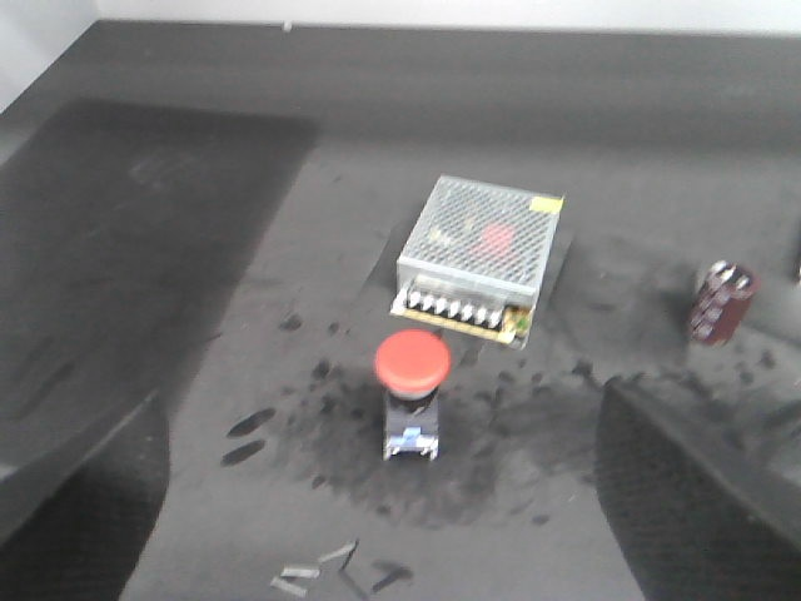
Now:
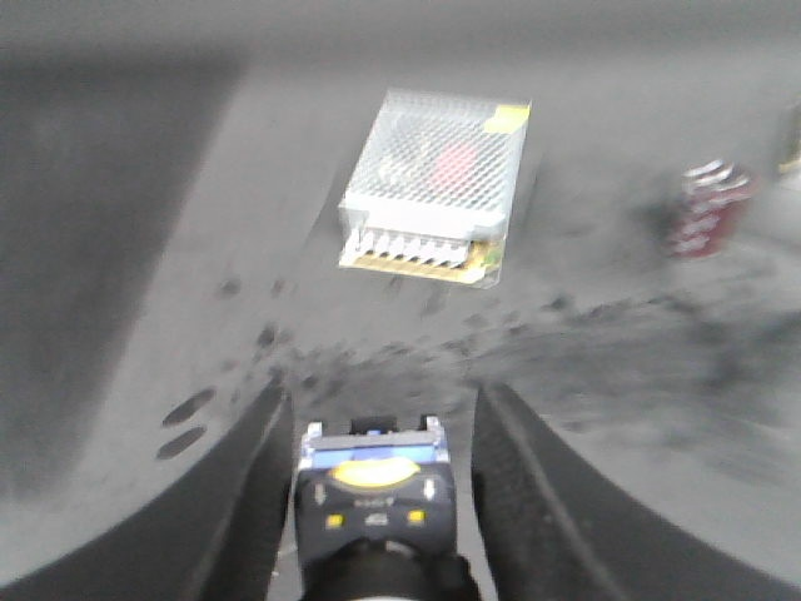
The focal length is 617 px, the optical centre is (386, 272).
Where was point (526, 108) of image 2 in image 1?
[559, 200]
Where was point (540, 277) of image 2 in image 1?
[564, 345]
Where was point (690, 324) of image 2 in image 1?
[698, 402]
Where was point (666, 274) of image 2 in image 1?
[677, 355]
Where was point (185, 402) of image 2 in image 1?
[249, 418]
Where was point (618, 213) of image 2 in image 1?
[638, 297]
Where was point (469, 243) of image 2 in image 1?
[503, 309]
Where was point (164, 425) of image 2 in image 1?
[230, 435]
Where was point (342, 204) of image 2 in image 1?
[398, 261]
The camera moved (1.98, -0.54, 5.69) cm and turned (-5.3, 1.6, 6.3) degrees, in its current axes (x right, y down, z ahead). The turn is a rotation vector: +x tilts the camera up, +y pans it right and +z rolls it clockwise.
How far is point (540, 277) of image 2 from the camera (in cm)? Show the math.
Same point in image 1: (564, 345)
Lens distortion: small
Without the rotation = (564, 345) rotated by (5.3, -1.6, -6.3) degrees = (548, 269)
Shift in x = 548 - 540 = 8 px, too small to triangulate
Depth ≈ 37.9 cm
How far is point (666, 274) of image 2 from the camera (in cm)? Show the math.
Same point in image 1: (677, 355)
Lens distortion: small
Without the rotation = (677, 355) rotated by (5.3, -1.6, -6.3) degrees = (659, 266)
Shift in y = 266 - 274 = -8 px, too small to triangulate
Depth ≈ 37.4 cm
